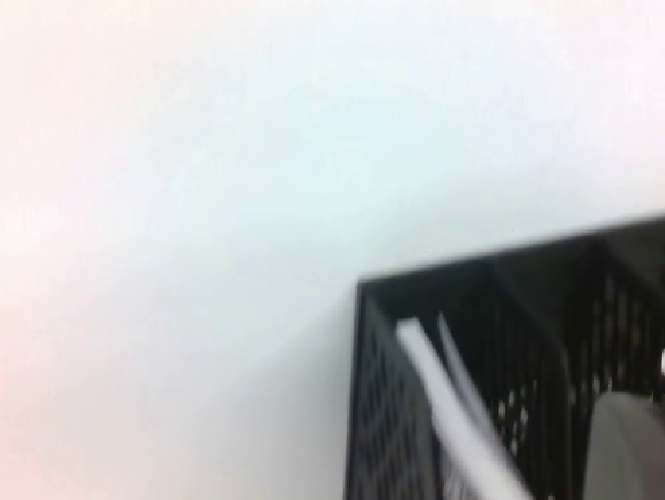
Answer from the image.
Question: which of the spot at pixel [162, 340] and the spot at pixel [310, 487] does the camera see from farther away
Answer: The spot at pixel [310, 487].

Question: From where this photo was taken, how far away is the stand at [531, 274]? Round it.
Answer: About 0.53 metres.

Question: What's the range from the camera to the spot at pixel [113, 46]? Round it.
Answer: About 0.39 metres.

Question: So is the spot at pixel [490, 80] further from the camera than 0.31 metres, would you say?
Answer: Yes.

Question: The spot at pixel [626, 181] vs the spot at pixel [128, 177]: how much deeper into the scene is the first? Round it.
Answer: About 0.12 metres.

